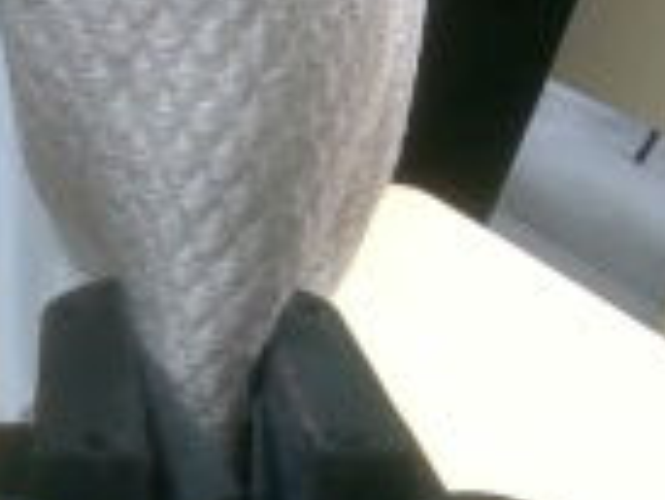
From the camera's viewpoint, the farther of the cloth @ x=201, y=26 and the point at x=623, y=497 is the point at x=623, y=497.
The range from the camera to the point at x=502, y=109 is 152.1 cm.
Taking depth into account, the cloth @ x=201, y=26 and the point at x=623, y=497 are 40.2 cm apart.
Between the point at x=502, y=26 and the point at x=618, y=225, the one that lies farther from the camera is the point at x=618, y=225.
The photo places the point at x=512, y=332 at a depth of 54.3 cm.
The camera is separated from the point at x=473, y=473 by 43.9 cm.
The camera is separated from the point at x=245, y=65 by 8.6 cm.
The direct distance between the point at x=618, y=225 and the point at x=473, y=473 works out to 198.3 cm.
